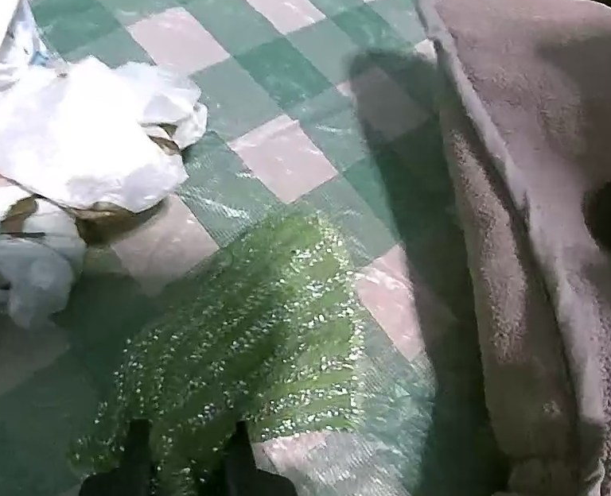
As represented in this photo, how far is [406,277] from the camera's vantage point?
0.177 meters

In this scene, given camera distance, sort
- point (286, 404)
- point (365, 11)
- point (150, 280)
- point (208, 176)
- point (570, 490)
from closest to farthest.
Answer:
point (570, 490)
point (286, 404)
point (150, 280)
point (208, 176)
point (365, 11)

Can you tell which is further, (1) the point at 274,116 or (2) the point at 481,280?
(1) the point at 274,116

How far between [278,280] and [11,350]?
3.25 inches

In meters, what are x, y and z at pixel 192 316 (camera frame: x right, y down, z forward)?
(-0.030, 0.018, 0.126)

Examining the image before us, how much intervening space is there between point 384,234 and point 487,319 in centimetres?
6.3

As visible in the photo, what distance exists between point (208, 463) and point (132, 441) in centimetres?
1.8

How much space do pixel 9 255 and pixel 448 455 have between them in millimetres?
148

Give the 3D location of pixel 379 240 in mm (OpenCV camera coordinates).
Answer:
(27, -3, 180)

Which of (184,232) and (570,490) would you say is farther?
(184,232)

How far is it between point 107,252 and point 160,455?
0.245 feet

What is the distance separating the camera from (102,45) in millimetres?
175

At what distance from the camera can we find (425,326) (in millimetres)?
170

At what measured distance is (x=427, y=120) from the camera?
0.697ft

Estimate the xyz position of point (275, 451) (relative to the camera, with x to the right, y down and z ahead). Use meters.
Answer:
(-0.007, 0.060, 0.136)

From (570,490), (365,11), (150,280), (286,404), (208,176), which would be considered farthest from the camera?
(365,11)

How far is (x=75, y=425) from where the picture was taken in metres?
0.122

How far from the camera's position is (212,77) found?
18.6 centimetres

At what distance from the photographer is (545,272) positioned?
11.8cm

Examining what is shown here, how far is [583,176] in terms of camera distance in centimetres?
12.7

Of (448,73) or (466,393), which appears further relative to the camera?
(466,393)

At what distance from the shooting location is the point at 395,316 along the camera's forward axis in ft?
0.552

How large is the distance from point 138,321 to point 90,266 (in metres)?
0.024
